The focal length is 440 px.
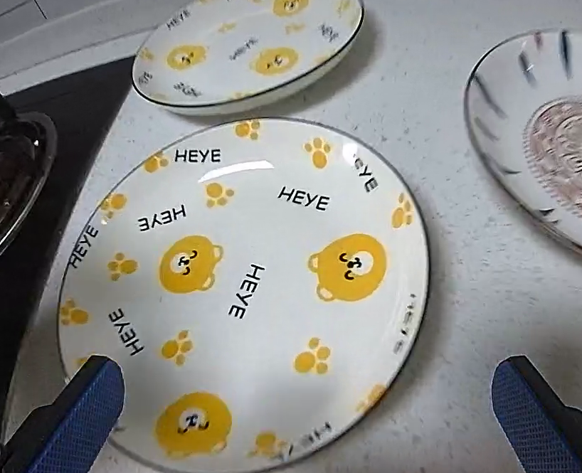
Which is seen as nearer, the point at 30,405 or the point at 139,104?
the point at 30,405

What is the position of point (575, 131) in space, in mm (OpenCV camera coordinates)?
(192, -71, 246)

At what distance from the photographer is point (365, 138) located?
285 mm

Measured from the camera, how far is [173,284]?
0.243 meters

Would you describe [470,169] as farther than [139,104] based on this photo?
No

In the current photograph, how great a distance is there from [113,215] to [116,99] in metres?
0.176

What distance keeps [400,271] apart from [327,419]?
7.9 centimetres

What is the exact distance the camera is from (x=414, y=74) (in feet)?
1.016

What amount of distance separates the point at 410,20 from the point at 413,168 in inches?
7.01

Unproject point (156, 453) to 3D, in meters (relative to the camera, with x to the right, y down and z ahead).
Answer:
(-0.065, 0.104, 0.185)

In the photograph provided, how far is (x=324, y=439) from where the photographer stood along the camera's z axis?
170 mm

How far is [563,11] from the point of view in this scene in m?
0.320

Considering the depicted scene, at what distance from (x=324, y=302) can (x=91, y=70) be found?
1.313 feet

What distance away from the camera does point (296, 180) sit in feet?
0.870

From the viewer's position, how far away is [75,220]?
0.311m

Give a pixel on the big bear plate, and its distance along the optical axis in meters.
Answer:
(244,290), 0.234 meters

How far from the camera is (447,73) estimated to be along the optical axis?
0.991ft

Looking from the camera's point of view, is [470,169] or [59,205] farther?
[59,205]
